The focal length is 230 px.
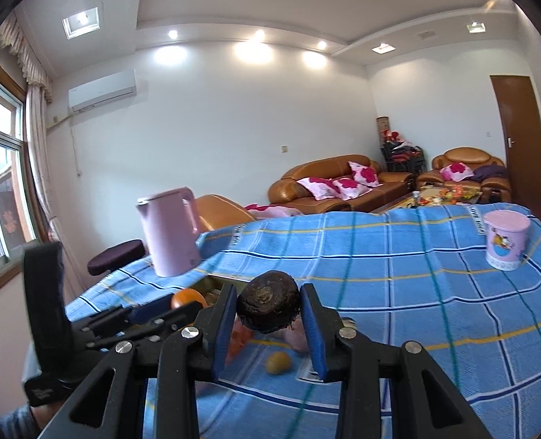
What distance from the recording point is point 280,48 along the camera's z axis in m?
2.72

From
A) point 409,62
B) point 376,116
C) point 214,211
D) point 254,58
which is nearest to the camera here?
point 214,211

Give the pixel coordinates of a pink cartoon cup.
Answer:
(505, 240)

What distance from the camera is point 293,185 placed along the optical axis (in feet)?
8.56

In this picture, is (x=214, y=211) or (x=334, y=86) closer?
(x=214, y=211)

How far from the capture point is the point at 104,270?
4.788 ft

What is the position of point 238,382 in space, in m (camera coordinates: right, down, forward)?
(-0.036, 0.182, 0.201)

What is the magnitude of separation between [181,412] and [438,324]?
11.44 inches

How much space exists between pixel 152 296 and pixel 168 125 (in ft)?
7.42

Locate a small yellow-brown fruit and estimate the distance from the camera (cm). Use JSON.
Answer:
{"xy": [278, 362], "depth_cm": 20.7}

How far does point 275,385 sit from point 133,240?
86.82 inches

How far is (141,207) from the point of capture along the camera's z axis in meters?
0.49

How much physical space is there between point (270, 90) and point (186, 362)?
3227 mm

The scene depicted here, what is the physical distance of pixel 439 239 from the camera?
0.36m

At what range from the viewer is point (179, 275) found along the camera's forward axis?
0.53m

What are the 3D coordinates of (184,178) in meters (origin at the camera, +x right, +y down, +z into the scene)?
(-0.942, -0.462, 2.314)

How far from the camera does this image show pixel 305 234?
1.720 ft

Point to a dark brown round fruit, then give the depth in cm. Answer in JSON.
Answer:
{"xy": [268, 305], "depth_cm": 10.5}

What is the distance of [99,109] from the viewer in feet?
5.58
